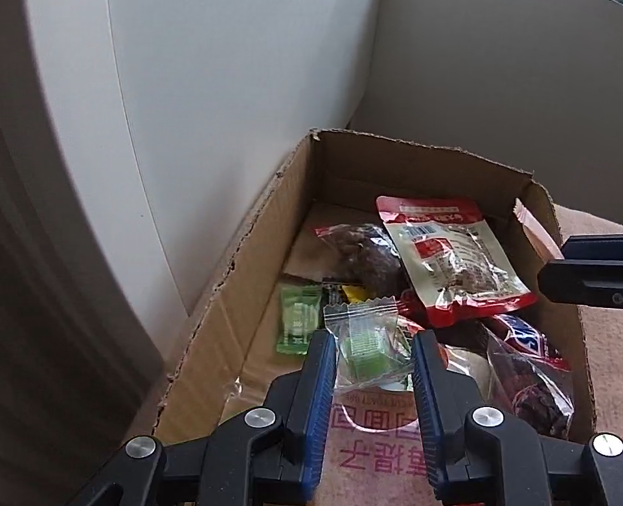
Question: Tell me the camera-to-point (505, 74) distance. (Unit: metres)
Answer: 0.61 m

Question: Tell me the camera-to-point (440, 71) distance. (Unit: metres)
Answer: 0.65 m

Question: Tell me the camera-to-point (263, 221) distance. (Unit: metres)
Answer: 0.21 m

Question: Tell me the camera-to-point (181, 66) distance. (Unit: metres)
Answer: 0.17 m

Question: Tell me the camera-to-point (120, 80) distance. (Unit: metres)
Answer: 0.13 m

